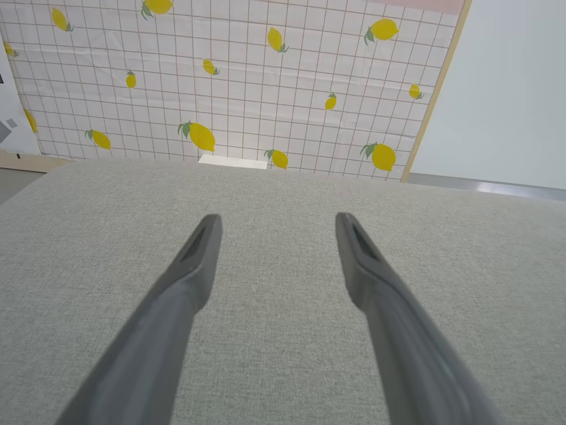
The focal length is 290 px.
Please tell me the depth of the surface at (274, 159) as seen from the camera.
1. 621.9cm 2. 174.8cm 3. 329.7cm 4. 92.7cm
Answer: 4
Depth of the surface at (29, 348) from the viewer?
1. 17.9cm 2. 8.1cm 3. 12.0cm 4. 5.4cm
Answer: 1
How far is the surface at (246, 302) from where the picture was taken?
1. 7.6cm 2. 22.5cm 3. 13.1cm
Answer: 2
Quick check: how far is the surface at (200, 150) from the surface at (452, 307)?
1. 160.8cm 2. 82.7cm 3. 608.6cm 4. 312.9cm
Answer: 2
Give me the range from the camera to the surface at (452, 307).
1. 38.9cm 2. 98.0cm 3. 24.5cm 4. 61.8cm
Answer: 3
Say which is more distant from the camera: the surface at (526, 91) or the surface at (364, 376).
1. the surface at (364, 376) 2. the surface at (526, 91)
Answer: 2
